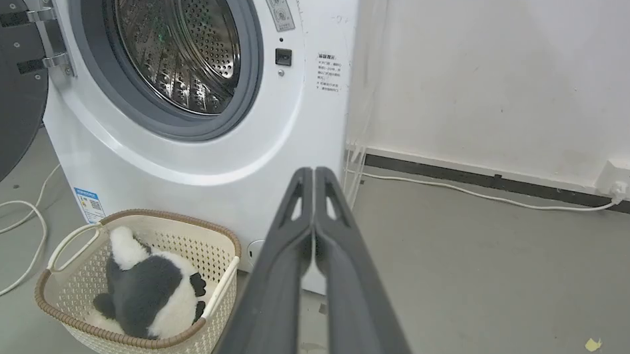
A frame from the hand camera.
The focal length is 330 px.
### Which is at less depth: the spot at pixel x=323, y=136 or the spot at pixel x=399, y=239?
the spot at pixel x=323, y=136

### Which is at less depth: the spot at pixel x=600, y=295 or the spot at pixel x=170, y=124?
the spot at pixel x=170, y=124

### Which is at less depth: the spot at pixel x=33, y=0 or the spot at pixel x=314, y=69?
the spot at pixel x=314, y=69

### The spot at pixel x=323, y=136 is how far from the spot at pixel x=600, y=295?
72.0 cm

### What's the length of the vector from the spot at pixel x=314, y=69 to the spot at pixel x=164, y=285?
42.6 cm

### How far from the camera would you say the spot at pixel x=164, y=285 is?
54.5 cm

